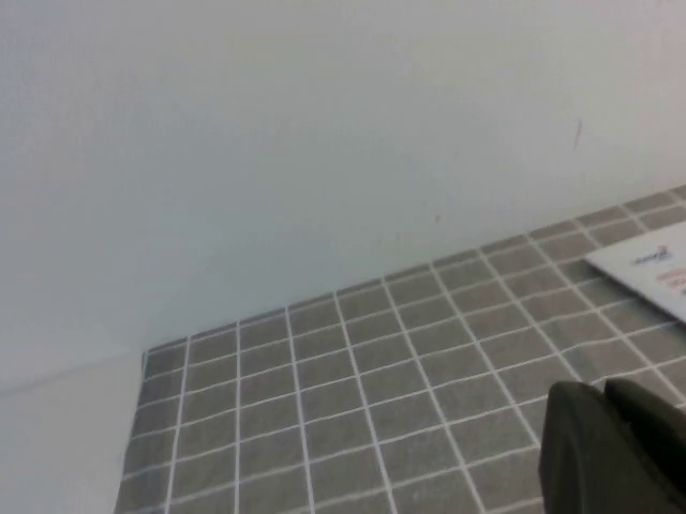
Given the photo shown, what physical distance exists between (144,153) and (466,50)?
29.1 centimetres

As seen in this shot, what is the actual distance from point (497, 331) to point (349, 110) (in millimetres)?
229

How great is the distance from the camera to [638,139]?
2.073 feet

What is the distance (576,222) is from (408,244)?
171 mm

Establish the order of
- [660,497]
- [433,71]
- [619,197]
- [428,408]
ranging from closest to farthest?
1. [660,497]
2. [428,408]
3. [433,71]
4. [619,197]

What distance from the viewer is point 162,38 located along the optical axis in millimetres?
513

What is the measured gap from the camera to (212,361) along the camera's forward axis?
0.615m

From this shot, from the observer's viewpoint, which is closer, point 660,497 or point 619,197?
point 660,497

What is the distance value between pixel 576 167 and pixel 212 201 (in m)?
0.352

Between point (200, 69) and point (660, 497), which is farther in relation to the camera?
point (200, 69)

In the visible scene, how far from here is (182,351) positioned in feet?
2.117

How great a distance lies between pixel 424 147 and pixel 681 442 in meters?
0.531

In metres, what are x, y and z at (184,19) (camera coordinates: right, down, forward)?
(-0.120, -0.192, 0.509)

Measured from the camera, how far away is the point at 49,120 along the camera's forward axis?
533 millimetres

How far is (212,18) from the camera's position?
20.13 inches

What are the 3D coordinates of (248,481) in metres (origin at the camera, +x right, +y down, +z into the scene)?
(-0.065, 0.155, 0.467)

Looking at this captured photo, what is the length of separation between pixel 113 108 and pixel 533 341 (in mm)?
390

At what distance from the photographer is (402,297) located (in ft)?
2.051

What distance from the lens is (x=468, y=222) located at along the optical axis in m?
0.649

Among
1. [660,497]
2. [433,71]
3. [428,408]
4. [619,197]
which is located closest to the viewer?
[660,497]

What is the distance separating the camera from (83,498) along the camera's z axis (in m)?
0.500

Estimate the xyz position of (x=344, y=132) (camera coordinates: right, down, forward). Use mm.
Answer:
(5, -120, 580)
